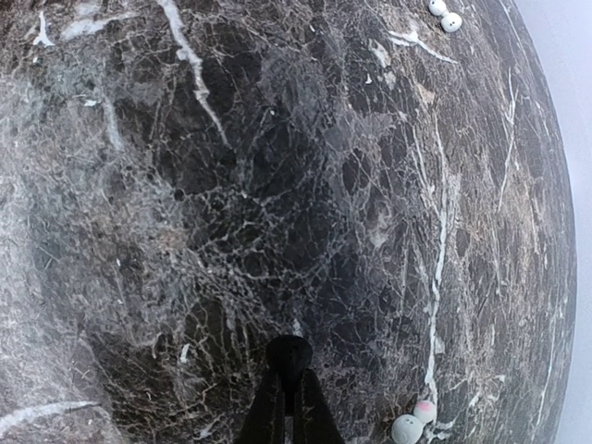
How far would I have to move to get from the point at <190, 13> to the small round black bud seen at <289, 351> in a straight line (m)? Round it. About 0.12 metres
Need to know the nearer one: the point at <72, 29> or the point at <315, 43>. The point at <72, 29>
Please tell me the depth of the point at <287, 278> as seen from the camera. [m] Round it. About 0.11 metres
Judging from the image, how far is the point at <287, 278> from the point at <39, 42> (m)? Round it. About 0.12 metres
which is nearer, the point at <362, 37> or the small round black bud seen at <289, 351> The small round black bud seen at <289, 351>
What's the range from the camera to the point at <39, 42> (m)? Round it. About 0.07 metres
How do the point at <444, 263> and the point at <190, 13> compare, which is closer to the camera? The point at <190, 13>
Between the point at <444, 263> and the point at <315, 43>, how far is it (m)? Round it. About 0.12 metres
